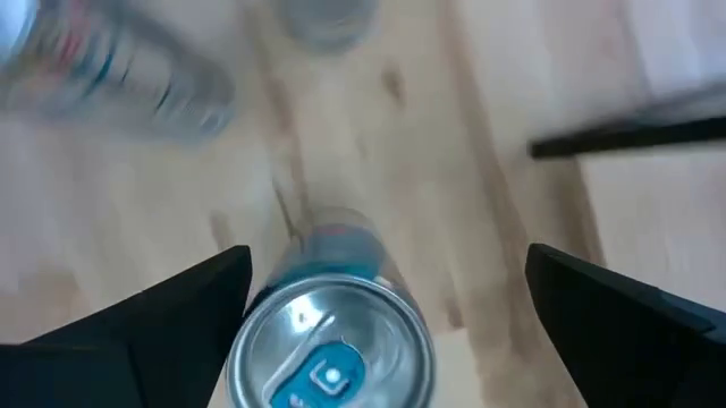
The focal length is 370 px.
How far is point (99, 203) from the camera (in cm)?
21.5
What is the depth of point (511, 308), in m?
0.228
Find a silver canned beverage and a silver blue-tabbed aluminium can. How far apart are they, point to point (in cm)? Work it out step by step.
Silver canned beverage: pixel (96, 67), depth ≈ 10.3 cm
Silver blue-tabbed aluminium can: pixel (334, 350), depth ≈ 8.9 cm
Difference in the image plane ≈ 10.1 cm
Depth difference = 10.3 - 8.9 = 1.4 cm
Distance = √(difference in the image plane² + depth difference²) = √(10.1² + 1.4²) = 10.2 cm
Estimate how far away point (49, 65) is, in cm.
9.0
